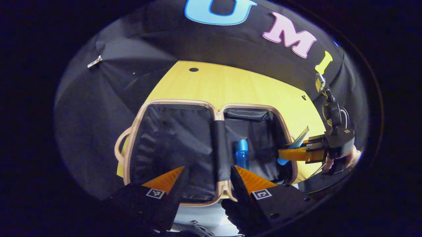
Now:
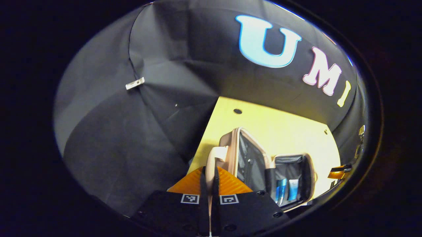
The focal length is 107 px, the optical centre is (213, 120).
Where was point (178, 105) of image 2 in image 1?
[136, 73]
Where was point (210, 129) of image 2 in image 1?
[157, 88]
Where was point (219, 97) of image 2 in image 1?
[178, 61]
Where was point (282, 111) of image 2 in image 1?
[245, 71]
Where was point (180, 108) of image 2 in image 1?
[139, 76]
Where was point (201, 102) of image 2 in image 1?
[160, 67]
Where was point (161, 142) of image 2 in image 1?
[122, 110]
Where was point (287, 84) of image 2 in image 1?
[244, 41]
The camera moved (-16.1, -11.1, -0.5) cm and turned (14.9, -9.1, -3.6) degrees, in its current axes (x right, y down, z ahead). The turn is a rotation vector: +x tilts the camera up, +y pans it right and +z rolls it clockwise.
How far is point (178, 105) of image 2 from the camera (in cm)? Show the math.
Same point in image 1: (136, 73)
Lens distortion: too large to triangulate
Depth ≈ 59.6 cm
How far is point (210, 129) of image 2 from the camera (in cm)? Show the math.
Same point in image 1: (157, 88)
Lens distortion: too large to triangulate
Depth ≈ 48.9 cm
